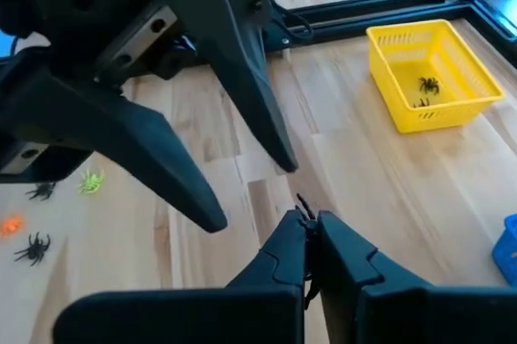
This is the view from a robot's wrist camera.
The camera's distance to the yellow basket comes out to 37.0 cm.
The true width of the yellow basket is 11.8 cm.
